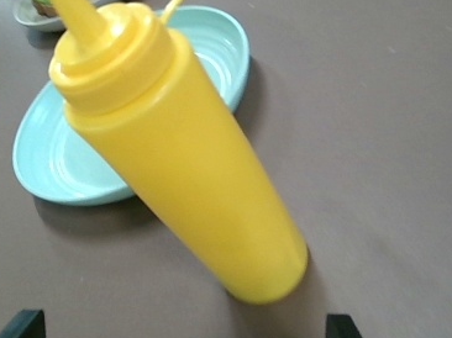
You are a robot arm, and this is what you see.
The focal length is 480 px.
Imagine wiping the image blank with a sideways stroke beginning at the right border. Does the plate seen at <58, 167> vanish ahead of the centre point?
no
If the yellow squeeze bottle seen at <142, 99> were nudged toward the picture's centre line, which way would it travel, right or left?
right
